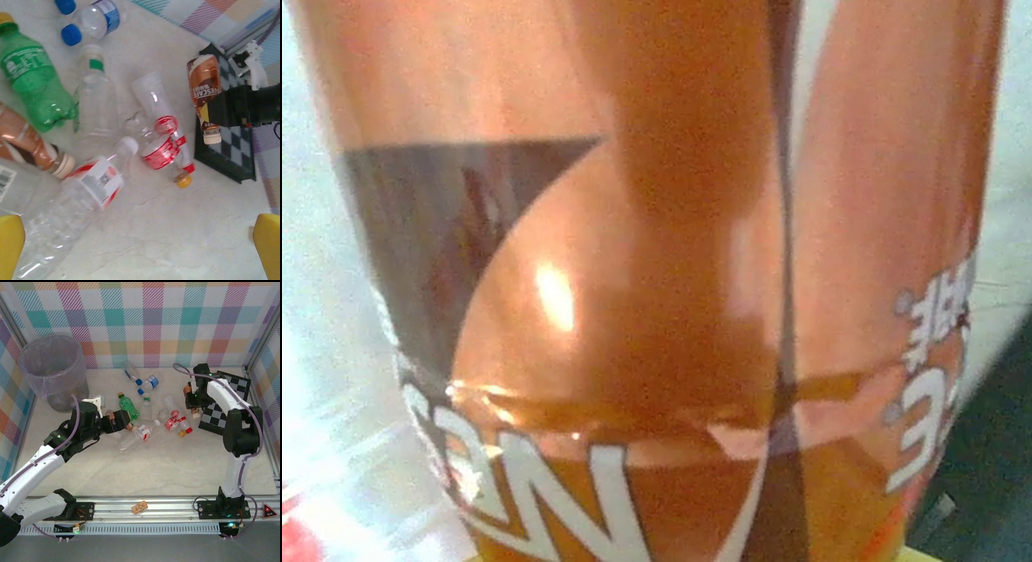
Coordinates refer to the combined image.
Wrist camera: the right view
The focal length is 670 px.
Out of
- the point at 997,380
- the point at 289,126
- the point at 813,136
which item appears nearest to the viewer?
the point at 813,136

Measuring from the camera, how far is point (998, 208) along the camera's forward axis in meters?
0.146

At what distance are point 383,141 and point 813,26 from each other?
0.107 feet

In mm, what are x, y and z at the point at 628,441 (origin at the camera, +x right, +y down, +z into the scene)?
(-2, 12, 51)

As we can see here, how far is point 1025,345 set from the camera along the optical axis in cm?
13.5

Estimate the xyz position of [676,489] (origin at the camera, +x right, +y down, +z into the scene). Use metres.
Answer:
(0.002, 0.017, 0.052)

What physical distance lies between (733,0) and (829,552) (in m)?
0.045

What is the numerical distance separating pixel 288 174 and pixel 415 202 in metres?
0.129

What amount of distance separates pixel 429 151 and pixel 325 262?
0.130m

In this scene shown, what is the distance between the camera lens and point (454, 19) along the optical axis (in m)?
0.046

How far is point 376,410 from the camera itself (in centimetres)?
16.8

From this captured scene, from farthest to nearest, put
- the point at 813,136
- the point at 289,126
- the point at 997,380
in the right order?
the point at 289,126, the point at 997,380, the point at 813,136

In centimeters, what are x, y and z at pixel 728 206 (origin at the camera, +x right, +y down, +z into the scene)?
(0.5, -0.5, 4.7)

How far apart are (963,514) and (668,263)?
3.97 inches

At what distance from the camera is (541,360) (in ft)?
0.168

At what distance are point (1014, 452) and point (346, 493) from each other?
15.7 cm

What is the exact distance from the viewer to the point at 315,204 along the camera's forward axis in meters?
0.162

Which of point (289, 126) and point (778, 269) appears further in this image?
point (289, 126)

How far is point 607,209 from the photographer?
0.047m

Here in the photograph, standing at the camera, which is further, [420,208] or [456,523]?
[456,523]

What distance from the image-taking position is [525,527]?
57mm

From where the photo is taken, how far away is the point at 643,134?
4.5 centimetres
